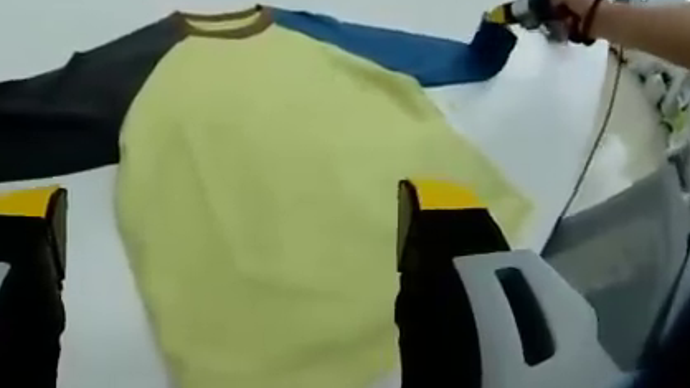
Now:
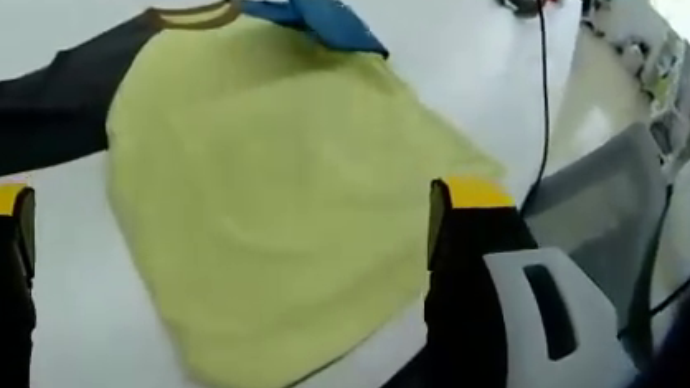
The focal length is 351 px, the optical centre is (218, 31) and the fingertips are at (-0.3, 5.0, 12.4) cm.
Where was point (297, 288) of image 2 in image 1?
[305, 326]
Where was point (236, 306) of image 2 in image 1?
[240, 341]
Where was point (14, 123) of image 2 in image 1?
[22, 126]
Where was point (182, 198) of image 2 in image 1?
[194, 222]
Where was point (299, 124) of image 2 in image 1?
[324, 147]
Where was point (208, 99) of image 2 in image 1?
[230, 115]
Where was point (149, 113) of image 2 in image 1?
[166, 125]
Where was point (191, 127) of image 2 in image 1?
[210, 144]
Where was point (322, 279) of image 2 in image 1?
[332, 319]
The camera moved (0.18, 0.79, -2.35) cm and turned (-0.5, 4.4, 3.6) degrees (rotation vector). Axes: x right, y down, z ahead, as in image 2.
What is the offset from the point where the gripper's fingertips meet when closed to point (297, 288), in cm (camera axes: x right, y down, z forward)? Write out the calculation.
Same point in image 1: (305, 326)
Lens distortion: too large to triangulate
Depth by eye: about 19.7 cm
Right of the camera: about 5.7 cm
Down from the camera: about 18.4 cm
Offset = (right, down, depth) - fingertips = (5.7, 18.4, 19.7) - (-0.3, 5.0, 12.4) = (6.0, 13.4, 7.3) cm
Between the fingers? no
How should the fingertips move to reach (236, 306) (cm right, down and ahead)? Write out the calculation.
Same point in image 1: (240, 341)
Lens distortion: too large to triangulate
Depth by eye: about 18.4 cm
Right of the camera: about 1.2 cm
Down from the camera: about 18.7 cm
Offset = (right, down, depth) - fingertips = (1.2, 18.7, 18.4) - (-0.3, 5.0, 12.4) = (1.5, 13.7, 6.0) cm
Between the fingers? no
